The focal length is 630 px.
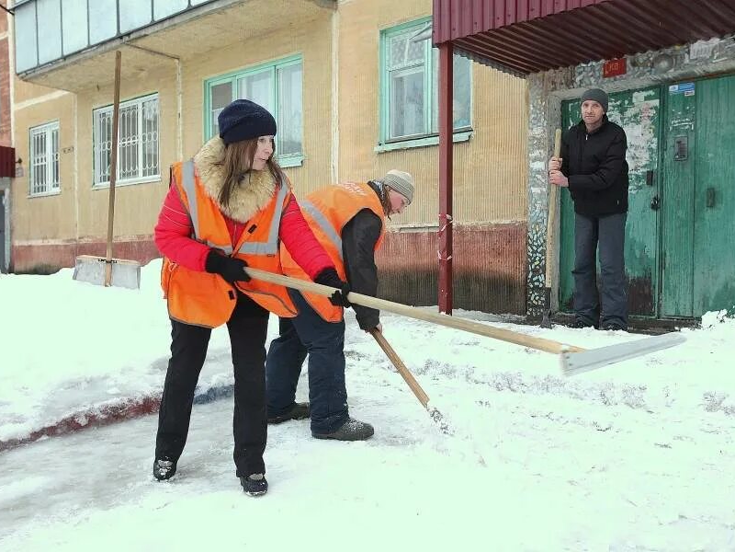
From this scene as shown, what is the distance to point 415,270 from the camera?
7538 mm

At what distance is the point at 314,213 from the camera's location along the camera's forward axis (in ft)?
10.4

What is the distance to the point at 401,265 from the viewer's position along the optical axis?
7.69m

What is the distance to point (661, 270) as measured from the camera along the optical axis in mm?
5774

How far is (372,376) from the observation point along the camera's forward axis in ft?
14.7

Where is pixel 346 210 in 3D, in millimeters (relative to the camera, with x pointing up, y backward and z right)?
(322, -3105, -101)

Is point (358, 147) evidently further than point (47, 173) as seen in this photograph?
No

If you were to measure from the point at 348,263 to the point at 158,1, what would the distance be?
7.94 meters

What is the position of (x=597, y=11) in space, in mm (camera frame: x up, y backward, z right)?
(2044, -4887, 1781)

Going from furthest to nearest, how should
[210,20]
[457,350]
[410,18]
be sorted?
[210,20] > [410,18] > [457,350]

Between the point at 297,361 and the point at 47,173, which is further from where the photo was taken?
the point at 47,173

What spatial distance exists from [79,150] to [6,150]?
2845mm

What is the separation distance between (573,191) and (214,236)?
3.53 m

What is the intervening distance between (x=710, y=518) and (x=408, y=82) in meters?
6.41

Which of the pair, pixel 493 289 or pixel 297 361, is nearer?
pixel 297 361

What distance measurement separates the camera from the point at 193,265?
2400 mm

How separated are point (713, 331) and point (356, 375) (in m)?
2.66

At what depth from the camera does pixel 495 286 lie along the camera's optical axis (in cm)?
676

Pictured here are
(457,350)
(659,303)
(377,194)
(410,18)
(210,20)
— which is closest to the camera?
(377,194)

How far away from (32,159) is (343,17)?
9.20 meters

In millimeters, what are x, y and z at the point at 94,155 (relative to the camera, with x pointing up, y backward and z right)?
(2357, -12509, -5376)

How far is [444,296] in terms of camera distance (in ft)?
19.2

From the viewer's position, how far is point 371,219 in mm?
3113
